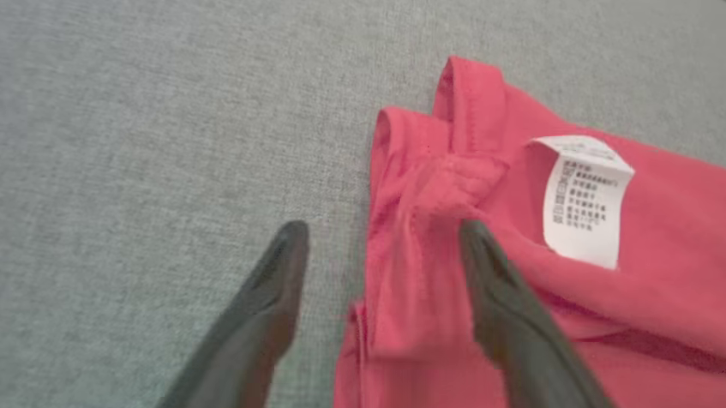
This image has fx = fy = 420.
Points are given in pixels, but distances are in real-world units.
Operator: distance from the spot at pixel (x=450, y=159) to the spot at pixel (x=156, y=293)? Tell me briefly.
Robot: Estimated: 9.0 cm.
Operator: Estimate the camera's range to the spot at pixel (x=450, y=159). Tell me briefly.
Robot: Its depth is about 12.2 cm.
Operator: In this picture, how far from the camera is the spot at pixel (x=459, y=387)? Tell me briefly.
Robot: Roughly 11.6 cm.
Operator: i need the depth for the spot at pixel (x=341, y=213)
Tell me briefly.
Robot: Around 13.8 cm.
